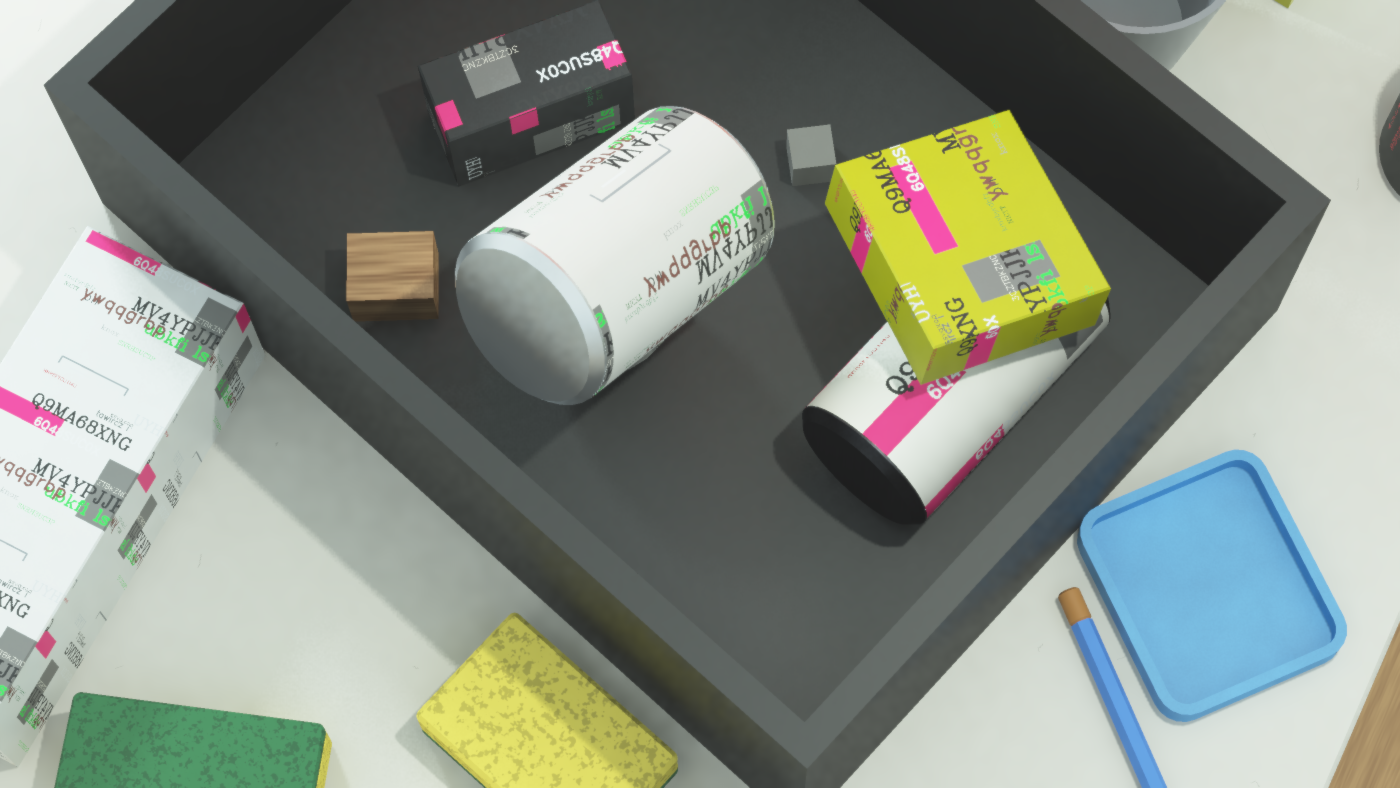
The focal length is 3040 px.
[request] camera to the block at (810, 155) distance pls
Measure in m.
[reply] 1.28 m
[request] Tell me the distance from the viewpoint to pixel (1162, 486). Measure in m.
[reply] 1.24 m
[request] distance camera pixel (350, 249)
Measure in m.
[reply] 1.26 m
[request] Estimate how far pixel (1323, 434) lies from the box at (966, 246) in the physical scene. Measure in m.
[reply] 0.19 m
[request] Estimate the camera's range to the box at (966, 246). Measure in m.
[reply] 1.18 m
